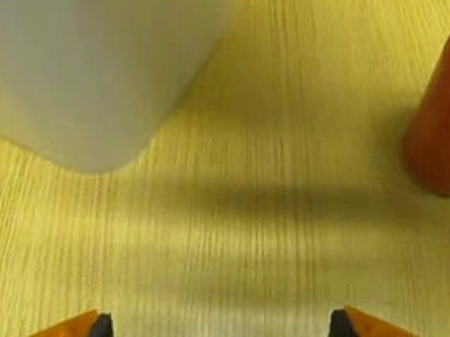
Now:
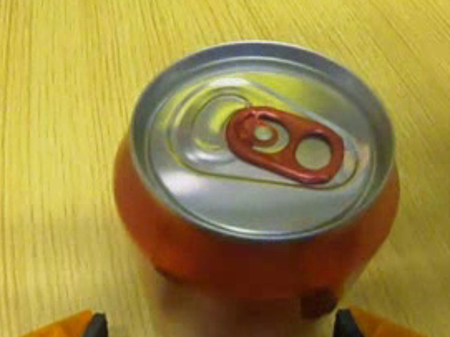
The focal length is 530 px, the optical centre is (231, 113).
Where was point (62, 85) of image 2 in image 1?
[333, 2]
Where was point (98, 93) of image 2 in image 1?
[358, 11]
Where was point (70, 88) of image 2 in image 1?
[339, 5]
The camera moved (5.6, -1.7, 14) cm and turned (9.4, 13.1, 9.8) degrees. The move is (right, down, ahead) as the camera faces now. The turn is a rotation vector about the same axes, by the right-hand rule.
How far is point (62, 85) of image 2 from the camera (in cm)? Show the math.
In image 1: (333, 2)
Lens distortion: too large to triangulate
Depth ≈ 24.1 cm
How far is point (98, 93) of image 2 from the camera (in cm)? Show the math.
In image 1: (358, 11)
Lens distortion: too large to triangulate
Depth ≈ 23.9 cm
